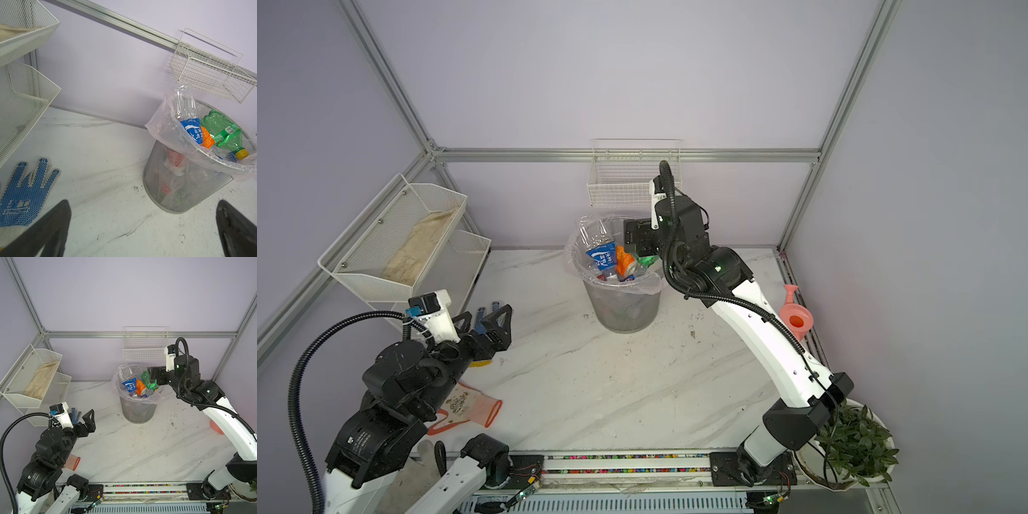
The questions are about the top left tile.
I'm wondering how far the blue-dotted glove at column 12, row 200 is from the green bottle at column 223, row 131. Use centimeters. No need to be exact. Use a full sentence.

distance from the green bottle at column 223, row 131 to the blue-dotted glove at column 12, row 200 is roughly 59 centimeters

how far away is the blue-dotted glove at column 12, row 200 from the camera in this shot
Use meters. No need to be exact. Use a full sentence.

The blue-dotted glove at column 12, row 200 has a depth from the camera of 0.40 meters.

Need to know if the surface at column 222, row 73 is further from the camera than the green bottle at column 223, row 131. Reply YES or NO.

YES

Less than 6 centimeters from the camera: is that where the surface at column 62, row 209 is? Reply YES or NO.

NO

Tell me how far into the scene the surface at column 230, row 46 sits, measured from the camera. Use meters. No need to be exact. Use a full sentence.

The estimated depth of the surface at column 230, row 46 from the camera is 0.52 meters.

